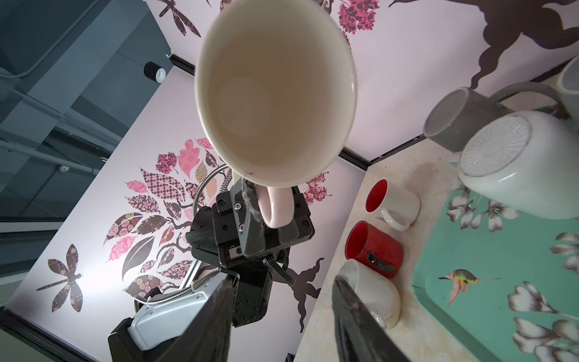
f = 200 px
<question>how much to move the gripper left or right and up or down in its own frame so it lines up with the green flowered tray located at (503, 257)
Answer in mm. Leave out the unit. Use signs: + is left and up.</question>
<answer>[-277, -113]</answer>
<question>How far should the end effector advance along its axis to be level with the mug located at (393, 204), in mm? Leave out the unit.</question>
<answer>294</answer>
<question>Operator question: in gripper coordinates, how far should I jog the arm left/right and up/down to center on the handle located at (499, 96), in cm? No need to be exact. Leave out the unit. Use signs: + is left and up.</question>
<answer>[-28, 6]</answer>
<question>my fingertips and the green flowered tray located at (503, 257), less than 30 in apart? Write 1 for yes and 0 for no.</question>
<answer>1</answer>
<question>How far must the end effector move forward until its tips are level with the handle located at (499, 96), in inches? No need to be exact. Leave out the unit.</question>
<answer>8</answer>
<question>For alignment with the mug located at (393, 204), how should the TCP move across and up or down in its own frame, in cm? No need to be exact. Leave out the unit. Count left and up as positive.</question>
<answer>[-23, -15]</answer>
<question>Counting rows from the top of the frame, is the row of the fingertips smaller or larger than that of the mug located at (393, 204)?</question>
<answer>larger</answer>
